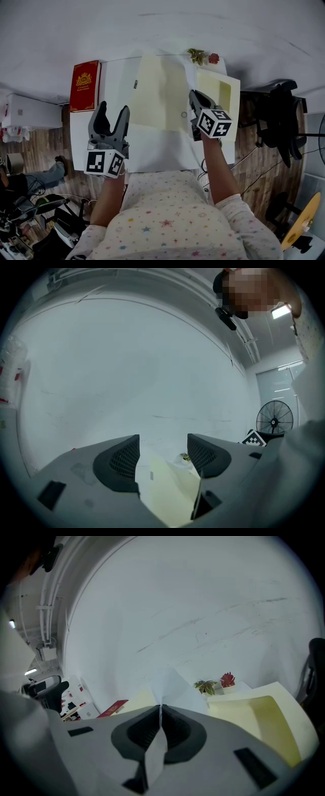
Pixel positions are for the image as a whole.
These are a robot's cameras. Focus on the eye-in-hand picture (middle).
What distance is the point at (190,352) from the camera at? Use mm. Looking through the camera, the point at (190,352) is about 602 millimetres away.
The point at (221,382) is how far from the camera? Use mm. Measured from the camera, the point at (221,382) is 740 millimetres away.
Find which of the point at (184,454) and the point at (170,340) lies farther from the camera. In this photo, of the point at (184,454) and the point at (170,340), the more distant one is the point at (170,340).
How far is the point at (173,457) from me, looking through this camera? Use mm. Relative to the camera, the point at (173,457) sits at a depth of 417 millimetres.
camera to the point at (124,339) distance pls
Use mm. The depth of the point at (124,339) is 392 millimetres.
What's the distance from my viewpoint to the point at (163,447)? Use mm. From where the picture was taken, the point at (163,447) is about 404 millimetres away.
